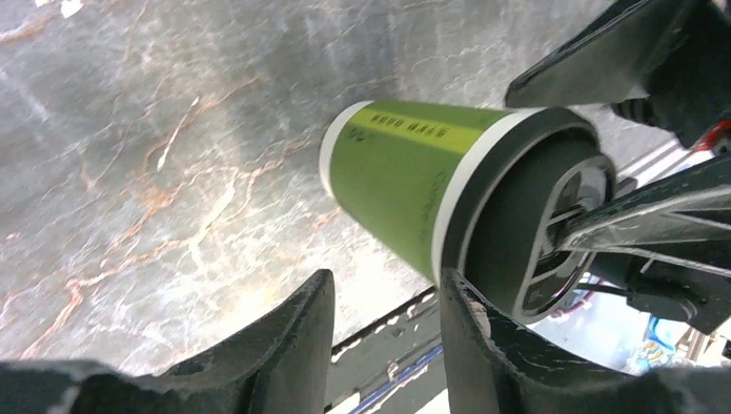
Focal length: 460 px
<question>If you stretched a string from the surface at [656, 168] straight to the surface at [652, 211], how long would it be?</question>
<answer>About 46.2 centimeters.</answer>
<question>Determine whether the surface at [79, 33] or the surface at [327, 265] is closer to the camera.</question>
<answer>The surface at [79, 33].</answer>
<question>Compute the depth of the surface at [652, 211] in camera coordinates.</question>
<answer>About 15.2 centimeters.</answer>
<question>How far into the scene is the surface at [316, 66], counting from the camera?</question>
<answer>About 21.8 centimeters.</answer>
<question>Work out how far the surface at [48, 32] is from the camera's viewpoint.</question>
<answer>About 15.6 centimeters.</answer>
